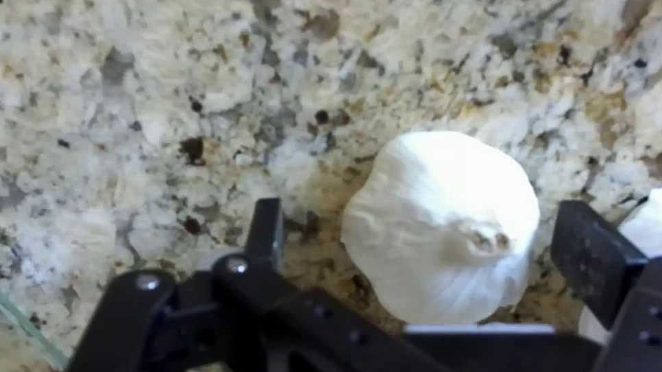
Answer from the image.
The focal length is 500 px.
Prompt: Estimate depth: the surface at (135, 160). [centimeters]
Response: 17.5 centimeters

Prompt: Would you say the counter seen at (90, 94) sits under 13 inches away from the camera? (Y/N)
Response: Y

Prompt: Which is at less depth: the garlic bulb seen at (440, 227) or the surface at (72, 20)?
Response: The garlic bulb seen at (440, 227)

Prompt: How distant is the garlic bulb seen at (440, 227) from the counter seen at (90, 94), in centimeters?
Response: 12.2 centimeters

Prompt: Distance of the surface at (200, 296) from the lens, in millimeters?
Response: 113 millimeters

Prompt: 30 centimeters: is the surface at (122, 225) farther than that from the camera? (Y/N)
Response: N

